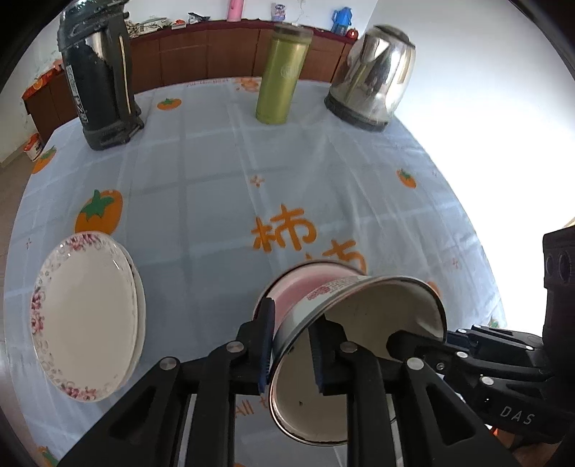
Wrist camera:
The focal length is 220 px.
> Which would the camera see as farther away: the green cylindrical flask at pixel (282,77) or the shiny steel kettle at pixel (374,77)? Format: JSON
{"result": "shiny steel kettle"}
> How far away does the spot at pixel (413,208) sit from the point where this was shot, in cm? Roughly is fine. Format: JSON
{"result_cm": 34}
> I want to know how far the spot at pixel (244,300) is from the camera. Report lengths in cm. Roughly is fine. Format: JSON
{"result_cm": 22}
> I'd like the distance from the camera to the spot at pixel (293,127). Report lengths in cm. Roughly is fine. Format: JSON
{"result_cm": 36}
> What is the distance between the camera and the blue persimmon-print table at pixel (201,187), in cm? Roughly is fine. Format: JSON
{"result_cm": 27}
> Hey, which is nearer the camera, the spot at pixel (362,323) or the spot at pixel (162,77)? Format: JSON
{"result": "spot at pixel (362,323)"}
